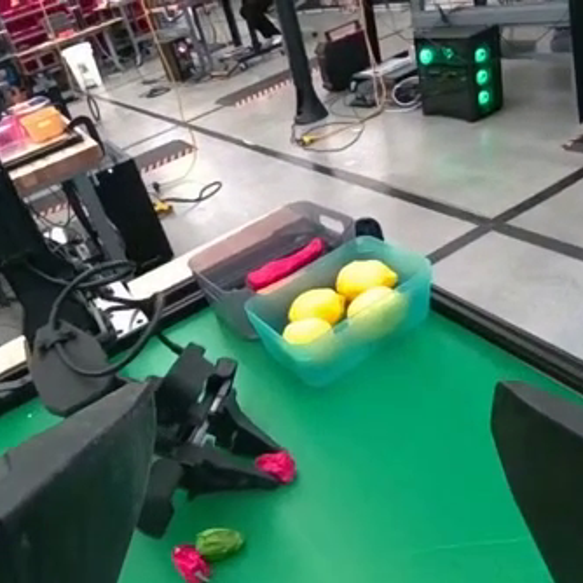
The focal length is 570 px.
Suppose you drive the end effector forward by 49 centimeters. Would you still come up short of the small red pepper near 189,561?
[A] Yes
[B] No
B
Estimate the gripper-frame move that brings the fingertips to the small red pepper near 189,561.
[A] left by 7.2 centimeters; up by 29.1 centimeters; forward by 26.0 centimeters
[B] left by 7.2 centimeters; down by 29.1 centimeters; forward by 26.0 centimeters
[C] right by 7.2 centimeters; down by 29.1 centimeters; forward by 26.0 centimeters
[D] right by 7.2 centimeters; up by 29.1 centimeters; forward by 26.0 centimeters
B
